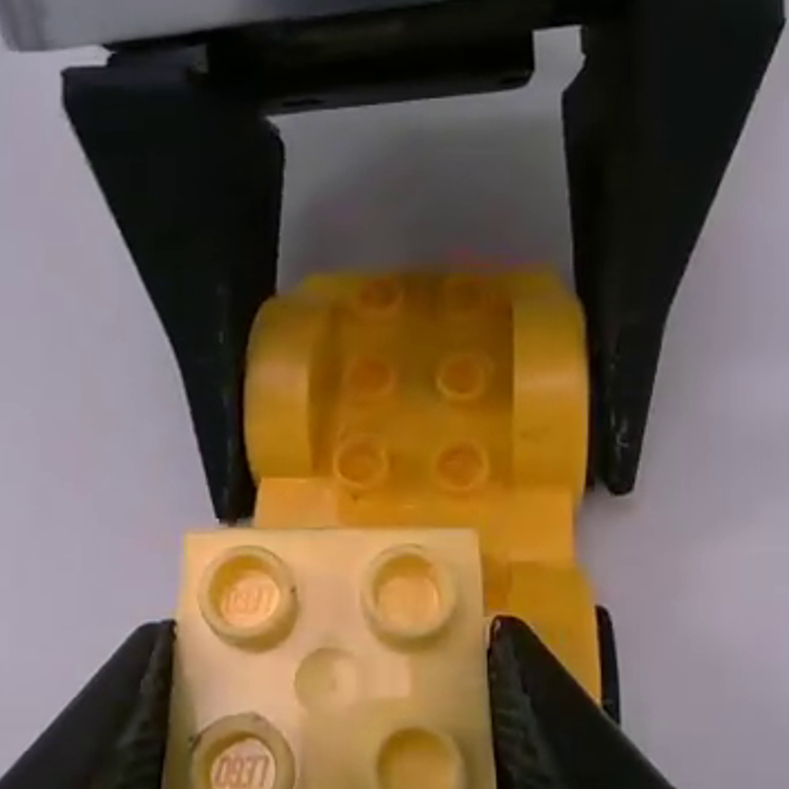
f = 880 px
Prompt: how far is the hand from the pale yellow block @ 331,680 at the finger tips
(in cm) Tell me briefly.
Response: It's 0.9 centimetres.

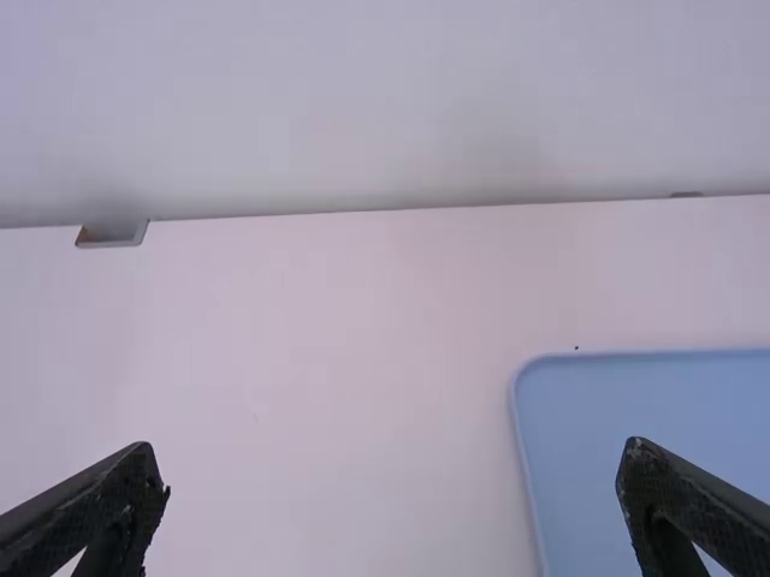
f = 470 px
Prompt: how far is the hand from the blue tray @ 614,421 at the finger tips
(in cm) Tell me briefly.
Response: It's 29.1 centimetres.

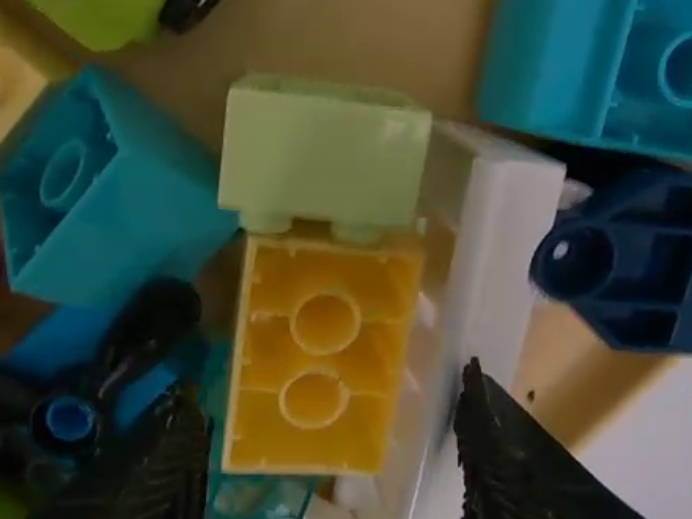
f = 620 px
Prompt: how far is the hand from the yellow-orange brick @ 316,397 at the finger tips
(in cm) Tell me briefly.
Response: It's 1.3 centimetres.

